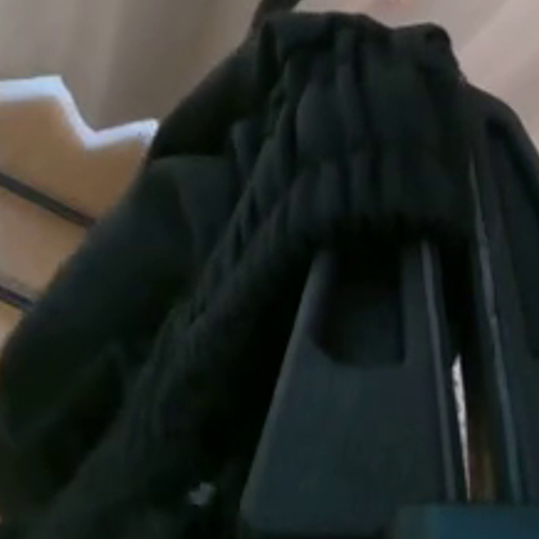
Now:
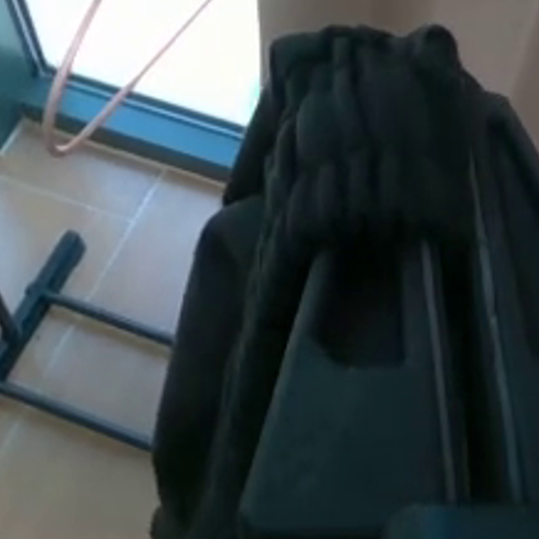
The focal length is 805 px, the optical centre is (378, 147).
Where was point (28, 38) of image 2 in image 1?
out of view
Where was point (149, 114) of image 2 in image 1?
out of view
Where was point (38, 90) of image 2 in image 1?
out of view
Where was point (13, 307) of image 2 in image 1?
out of view
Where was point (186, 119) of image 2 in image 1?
out of view
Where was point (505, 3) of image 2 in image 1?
out of view
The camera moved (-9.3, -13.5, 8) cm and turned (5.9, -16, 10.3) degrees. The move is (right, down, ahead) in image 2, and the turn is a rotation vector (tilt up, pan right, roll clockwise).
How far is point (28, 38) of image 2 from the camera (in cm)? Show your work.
Match in image 1: out of view, so can't triangulate
Depth ~ 151.4 cm
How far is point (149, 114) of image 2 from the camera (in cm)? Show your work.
Match in image 1: out of view, so can't triangulate
Depth ~ 155.7 cm
